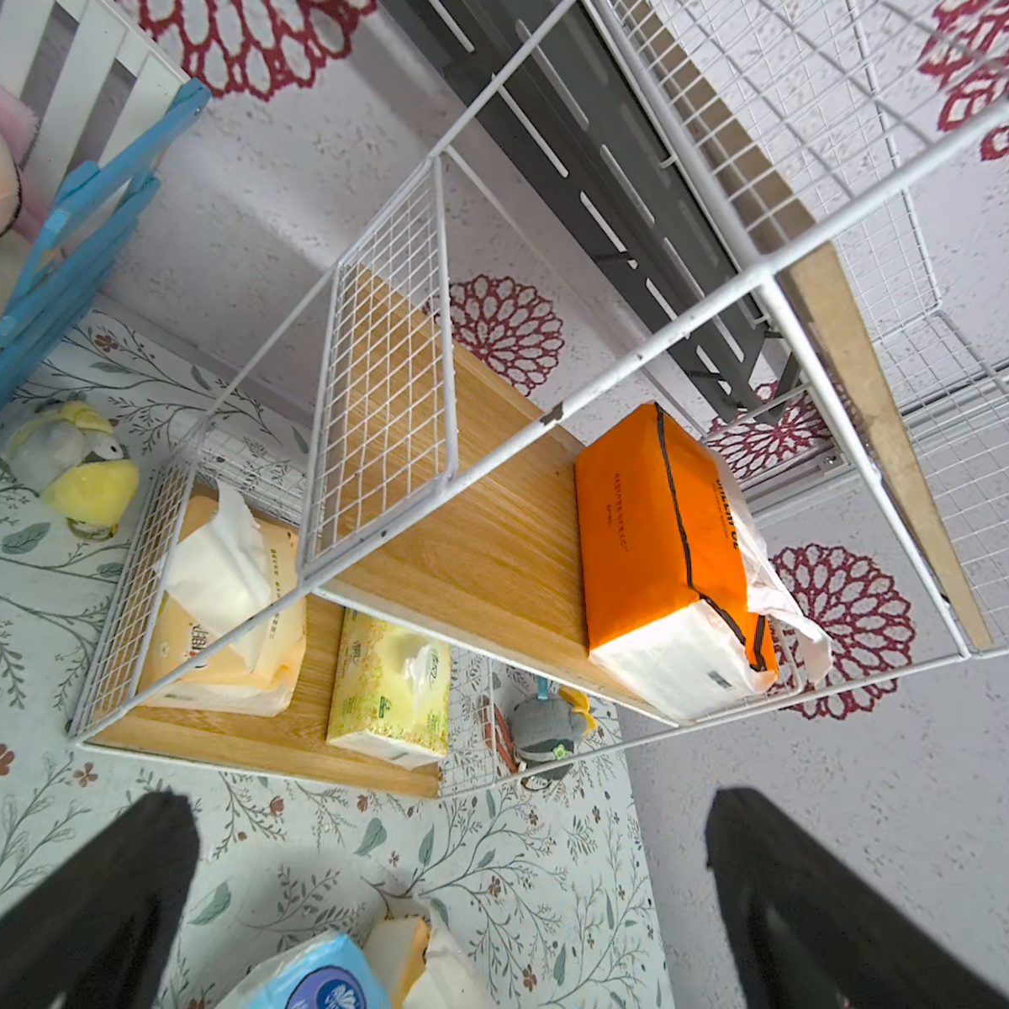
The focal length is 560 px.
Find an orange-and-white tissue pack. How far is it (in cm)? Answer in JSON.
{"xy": [687, 597], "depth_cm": 27.4}
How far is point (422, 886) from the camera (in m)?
0.472
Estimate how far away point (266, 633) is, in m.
0.371
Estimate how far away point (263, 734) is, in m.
0.410
